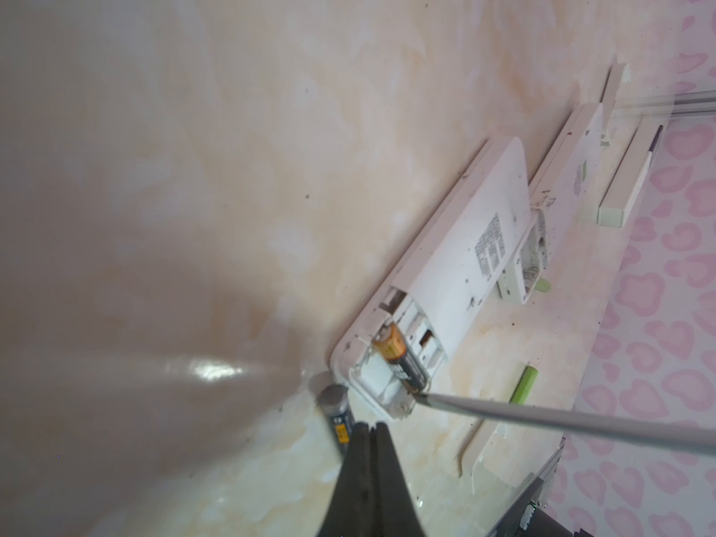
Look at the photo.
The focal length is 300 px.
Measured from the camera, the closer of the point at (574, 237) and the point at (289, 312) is the point at (289, 312).
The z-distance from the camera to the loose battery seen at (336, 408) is 0.11 metres.
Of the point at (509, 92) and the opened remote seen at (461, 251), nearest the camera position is the opened remote seen at (461, 251).
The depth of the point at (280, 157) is 0.08 metres.
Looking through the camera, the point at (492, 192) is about 0.13 metres away.
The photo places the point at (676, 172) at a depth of 0.62 metres.
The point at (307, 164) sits 0.08 metres from the camera.
